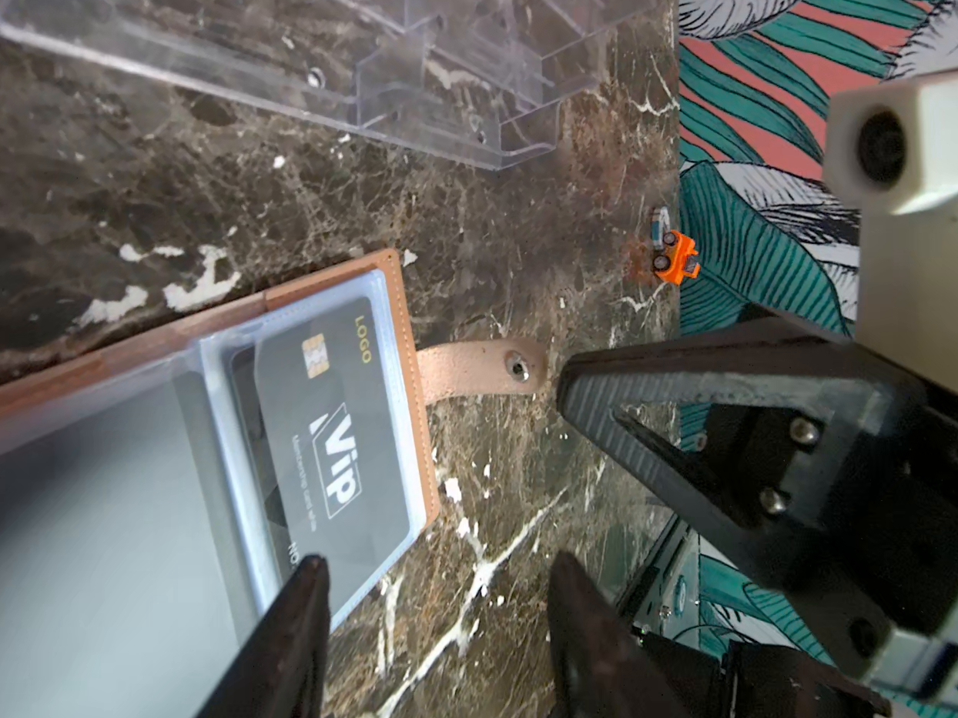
gap fingertips the grey card located at <318, 369> ... 7.6 cm
